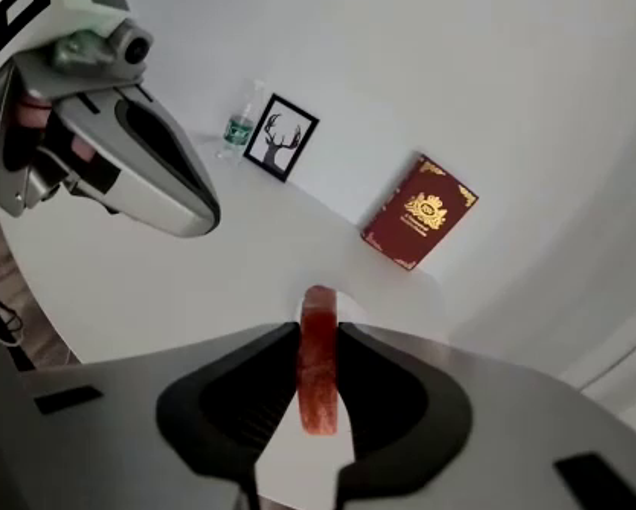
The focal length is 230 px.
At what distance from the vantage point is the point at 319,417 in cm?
10.5

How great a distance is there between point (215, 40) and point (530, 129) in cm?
87.8

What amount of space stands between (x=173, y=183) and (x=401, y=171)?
1.793 feet

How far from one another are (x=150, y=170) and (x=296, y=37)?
1.933ft

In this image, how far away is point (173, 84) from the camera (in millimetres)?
547

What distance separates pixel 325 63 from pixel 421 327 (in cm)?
65.8

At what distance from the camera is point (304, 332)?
106 millimetres

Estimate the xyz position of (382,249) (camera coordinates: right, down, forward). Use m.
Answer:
(0.173, -0.012, 0.611)

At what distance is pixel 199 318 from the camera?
27.5cm

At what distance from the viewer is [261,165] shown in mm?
610

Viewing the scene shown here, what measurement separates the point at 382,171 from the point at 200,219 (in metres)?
0.524

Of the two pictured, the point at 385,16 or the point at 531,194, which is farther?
the point at 531,194

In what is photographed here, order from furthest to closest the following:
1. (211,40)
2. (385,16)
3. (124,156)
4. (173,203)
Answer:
(211,40), (385,16), (173,203), (124,156)

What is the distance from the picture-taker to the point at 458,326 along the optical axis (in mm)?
713

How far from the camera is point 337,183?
59.7cm

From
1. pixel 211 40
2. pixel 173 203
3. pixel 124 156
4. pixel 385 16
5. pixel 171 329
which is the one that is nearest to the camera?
pixel 124 156

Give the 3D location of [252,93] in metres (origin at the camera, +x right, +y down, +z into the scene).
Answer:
(-0.158, -0.371, 0.445)

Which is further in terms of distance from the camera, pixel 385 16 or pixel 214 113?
pixel 214 113

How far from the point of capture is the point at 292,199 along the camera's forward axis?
578 millimetres

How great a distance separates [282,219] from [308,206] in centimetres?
11.5

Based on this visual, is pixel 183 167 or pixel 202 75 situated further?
pixel 202 75

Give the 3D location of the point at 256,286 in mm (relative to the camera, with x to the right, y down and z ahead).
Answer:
(-94, 49, 352)

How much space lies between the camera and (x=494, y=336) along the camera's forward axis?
69.3 cm
